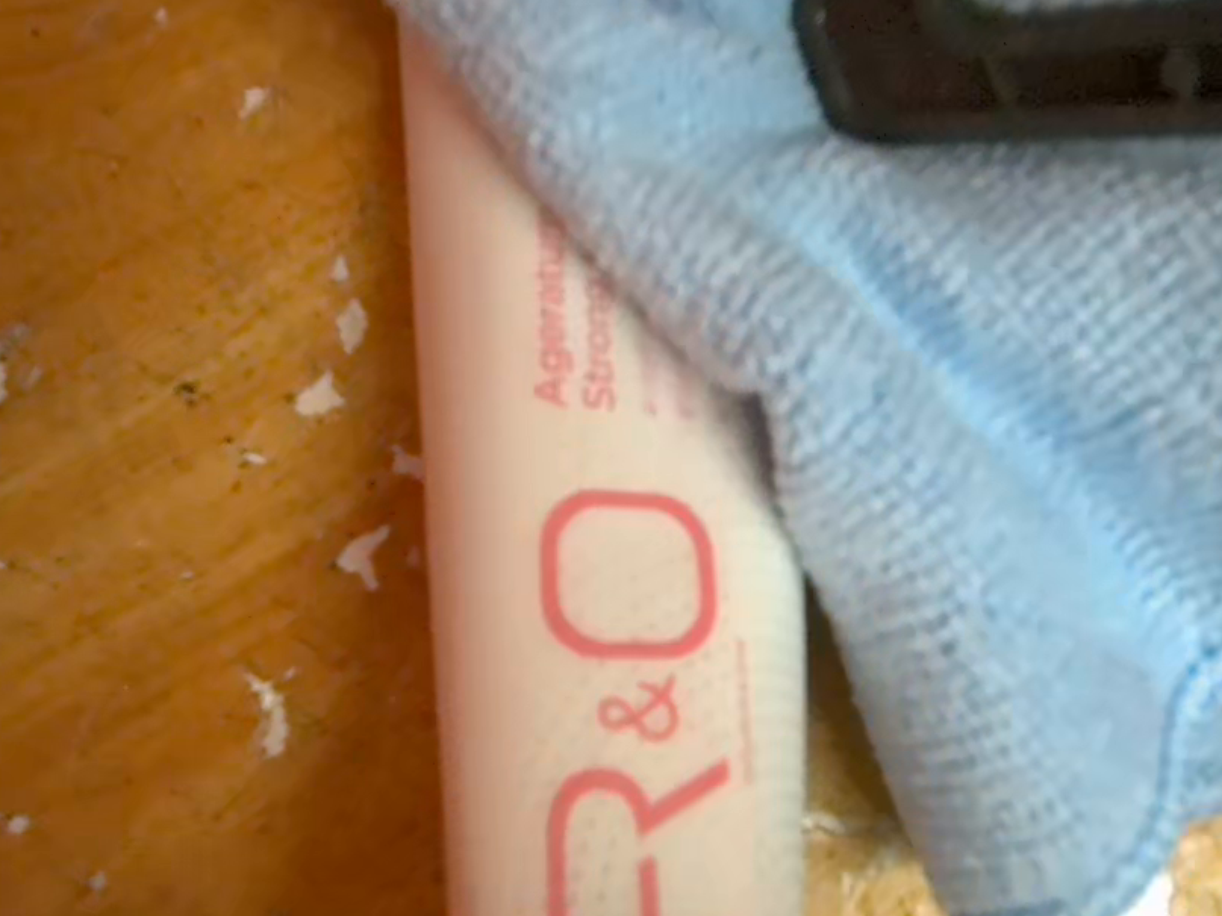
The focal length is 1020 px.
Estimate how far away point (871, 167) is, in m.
0.091
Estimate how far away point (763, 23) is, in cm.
9.1
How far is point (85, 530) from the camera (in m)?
0.104
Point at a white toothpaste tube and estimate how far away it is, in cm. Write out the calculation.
Pixel: (612, 565)
Opposite edges: (442, 722), (803, 704)
Size in pixels = √((803 − 442)² + (722 − 704)²) = 361 px
Real size ≈ 3.1 cm
Distance = focal length × real size ÷ size in pixels = 1020 × 3.1 ÷ 361 = 8.8 cm
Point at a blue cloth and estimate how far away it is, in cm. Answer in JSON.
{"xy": [1207, 414], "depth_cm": 8.6}
